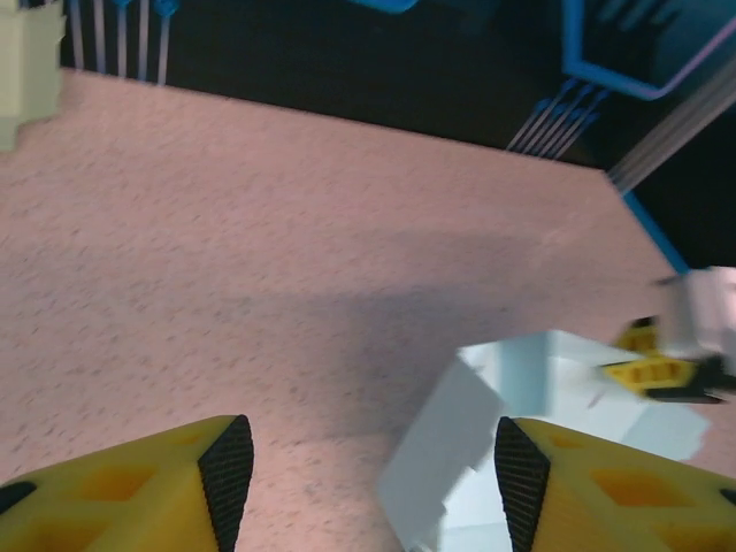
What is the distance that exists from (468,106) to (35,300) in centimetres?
54.6

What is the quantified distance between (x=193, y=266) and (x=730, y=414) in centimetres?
63.2

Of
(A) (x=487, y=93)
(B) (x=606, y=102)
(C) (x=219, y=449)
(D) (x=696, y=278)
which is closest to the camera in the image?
(C) (x=219, y=449)

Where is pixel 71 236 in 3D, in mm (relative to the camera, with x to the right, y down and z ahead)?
(-225, -30, 337)

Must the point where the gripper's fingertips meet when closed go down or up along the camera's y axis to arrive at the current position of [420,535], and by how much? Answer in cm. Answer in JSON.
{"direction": "down", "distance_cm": 9.3}

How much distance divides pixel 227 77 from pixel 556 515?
1.731ft

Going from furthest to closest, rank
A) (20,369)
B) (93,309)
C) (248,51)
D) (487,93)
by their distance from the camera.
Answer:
1. (487,93)
2. (248,51)
3. (93,309)
4. (20,369)

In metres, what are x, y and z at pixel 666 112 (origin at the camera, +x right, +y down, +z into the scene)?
(0.497, -0.272, 0.737)

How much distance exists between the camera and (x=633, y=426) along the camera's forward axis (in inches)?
13.42

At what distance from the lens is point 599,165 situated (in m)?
0.81

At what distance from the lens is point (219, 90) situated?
0.50m

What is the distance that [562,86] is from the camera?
63.5 centimetres

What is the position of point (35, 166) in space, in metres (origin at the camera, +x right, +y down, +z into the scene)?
(-0.270, -0.089, 0.359)

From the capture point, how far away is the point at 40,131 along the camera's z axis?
380 millimetres

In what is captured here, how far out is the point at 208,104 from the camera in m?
0.49

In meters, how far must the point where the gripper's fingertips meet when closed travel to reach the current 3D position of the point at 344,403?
0.26

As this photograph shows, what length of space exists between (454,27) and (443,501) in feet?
1.66

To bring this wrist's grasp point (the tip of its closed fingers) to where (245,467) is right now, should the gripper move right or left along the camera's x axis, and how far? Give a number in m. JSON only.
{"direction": "left", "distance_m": 0.026}

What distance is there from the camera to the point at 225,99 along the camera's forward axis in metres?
0.51

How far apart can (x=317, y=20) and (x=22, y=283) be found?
37.0 cm

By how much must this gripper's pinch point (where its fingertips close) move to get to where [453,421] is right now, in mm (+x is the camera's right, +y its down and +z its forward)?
(40, 36, 123)

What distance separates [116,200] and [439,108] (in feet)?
1.38

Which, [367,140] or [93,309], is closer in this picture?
[93,309]

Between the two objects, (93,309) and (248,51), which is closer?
(93,309)

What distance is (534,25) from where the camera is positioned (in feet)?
1.78

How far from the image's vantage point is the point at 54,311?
0.30 meters

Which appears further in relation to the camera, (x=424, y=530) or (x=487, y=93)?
(x=487, y=93)
